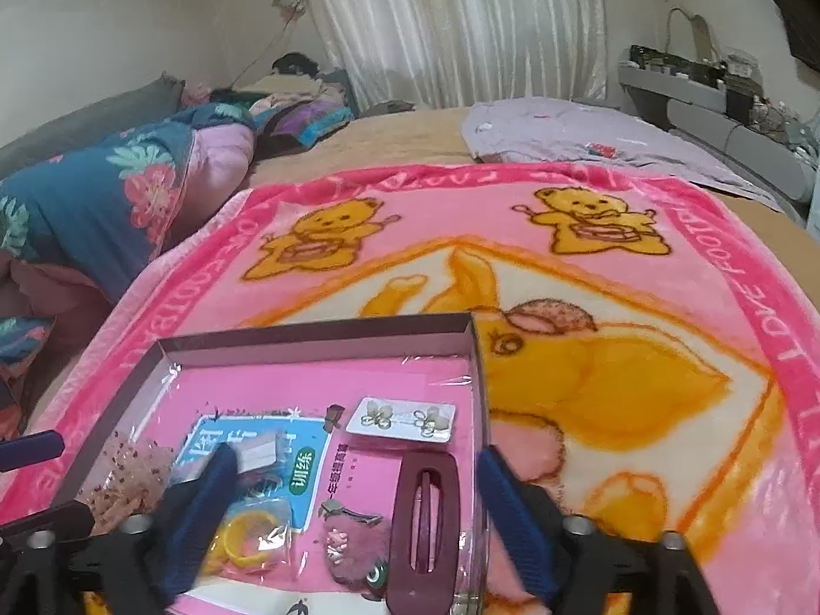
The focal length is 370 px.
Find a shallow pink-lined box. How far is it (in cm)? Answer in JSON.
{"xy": [313, 333], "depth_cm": 29.1}
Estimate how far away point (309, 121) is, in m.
1.104
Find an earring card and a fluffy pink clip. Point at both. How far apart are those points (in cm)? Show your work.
Earring card: pixel (401, 420), depth ~ 22.5 cm
Fluffy pink clip: pixel (346, 545), depth ~ 15.6 cm
Offset across the image ~ 5.9 cm
Depth offset = 22.5 - 15.6 = 6.9 cm
Straight-line distance = sqrt(offset across the image**2 + depth offset**2) = sqrt(5.9**2 + 6.9**2) = 9.1 cm
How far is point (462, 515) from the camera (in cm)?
18.0
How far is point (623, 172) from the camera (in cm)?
45.4
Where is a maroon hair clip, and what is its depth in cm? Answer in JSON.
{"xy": [423, 548], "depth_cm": 15.1}
